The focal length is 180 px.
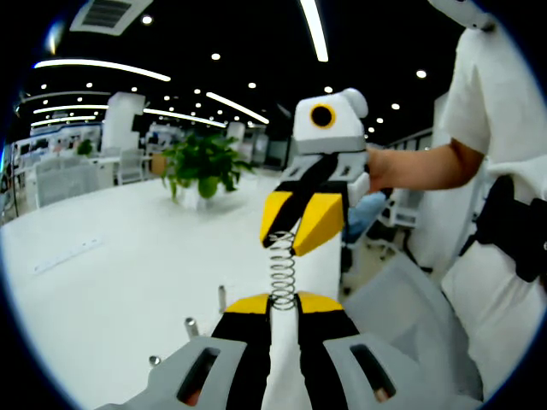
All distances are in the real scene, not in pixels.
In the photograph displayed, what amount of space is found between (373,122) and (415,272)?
5872 millimetres

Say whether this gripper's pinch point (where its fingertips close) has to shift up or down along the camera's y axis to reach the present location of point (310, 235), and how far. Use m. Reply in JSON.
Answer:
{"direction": "up", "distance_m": 0.043}

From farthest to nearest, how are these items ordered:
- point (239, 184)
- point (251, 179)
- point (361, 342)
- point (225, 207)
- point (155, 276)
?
point (251, 179), point (239, 184), point (225, 207), point (155, 276), point (361, 342)

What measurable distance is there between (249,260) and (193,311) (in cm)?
19.6

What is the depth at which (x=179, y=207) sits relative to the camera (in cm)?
64.1

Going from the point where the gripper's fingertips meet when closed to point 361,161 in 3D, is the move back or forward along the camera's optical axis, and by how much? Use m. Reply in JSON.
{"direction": "forward", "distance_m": 0.038}

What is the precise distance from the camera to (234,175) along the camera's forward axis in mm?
740

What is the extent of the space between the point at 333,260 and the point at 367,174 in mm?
386

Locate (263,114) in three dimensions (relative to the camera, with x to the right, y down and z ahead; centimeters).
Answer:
(-52.4, -308.2, 535.7)

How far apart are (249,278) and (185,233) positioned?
24.9 centimetres

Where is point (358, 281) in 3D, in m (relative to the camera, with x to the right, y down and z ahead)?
(0.787, 0.723, 1.591)

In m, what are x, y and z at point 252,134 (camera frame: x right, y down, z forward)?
(-0.843, -2.317, 5.263)

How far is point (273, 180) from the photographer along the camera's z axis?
5.427ft

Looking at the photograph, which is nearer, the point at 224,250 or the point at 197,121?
the point at 224,250

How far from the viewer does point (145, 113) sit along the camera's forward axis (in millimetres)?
3810

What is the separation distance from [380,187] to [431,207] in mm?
2251

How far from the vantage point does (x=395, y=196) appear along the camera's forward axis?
1.89m

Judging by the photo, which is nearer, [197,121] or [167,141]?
[167,141]

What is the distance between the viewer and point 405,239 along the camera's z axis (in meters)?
2.14

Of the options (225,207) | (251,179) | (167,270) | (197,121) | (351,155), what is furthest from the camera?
(197,121)

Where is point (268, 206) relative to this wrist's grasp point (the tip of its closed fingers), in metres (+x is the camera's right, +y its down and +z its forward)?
(-0.012, -0.061, 0.019)

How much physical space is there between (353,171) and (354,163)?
0.02m

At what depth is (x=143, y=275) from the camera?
27.0 cm

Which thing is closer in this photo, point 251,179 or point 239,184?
point 239,184

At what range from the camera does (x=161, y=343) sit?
0.518 ft

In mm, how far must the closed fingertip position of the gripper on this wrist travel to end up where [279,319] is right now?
193

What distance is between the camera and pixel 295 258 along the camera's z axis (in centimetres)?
46.3
